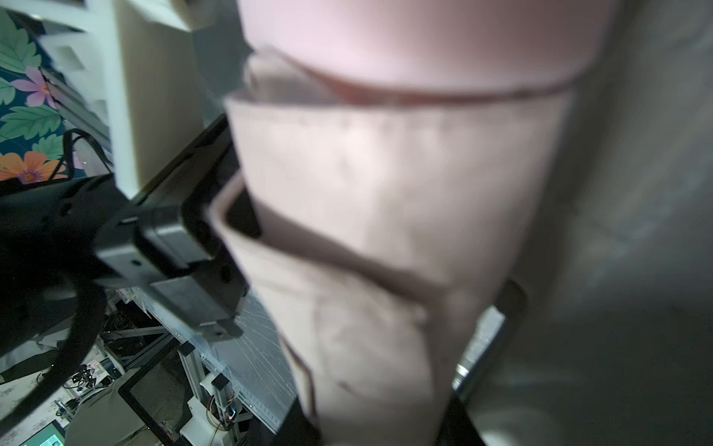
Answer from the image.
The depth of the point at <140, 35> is 7.9 cm.
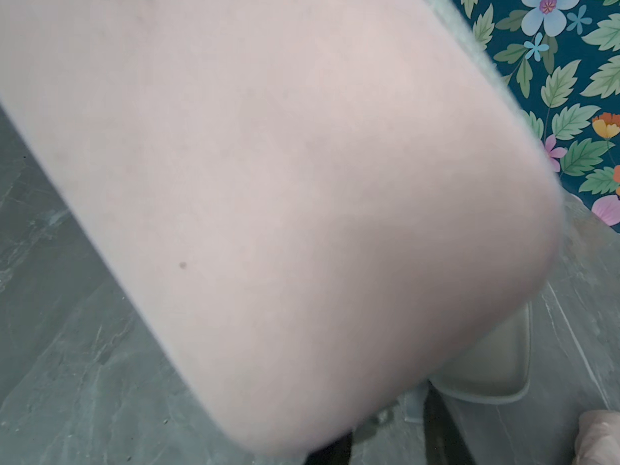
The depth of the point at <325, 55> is 6.9 cm.
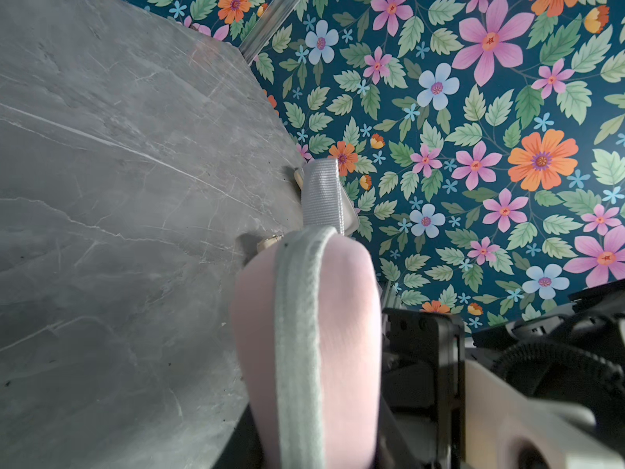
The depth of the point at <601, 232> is 55.4 cm.
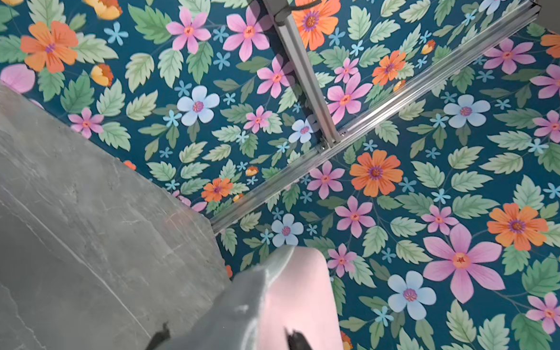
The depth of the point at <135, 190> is 57.2 cm.
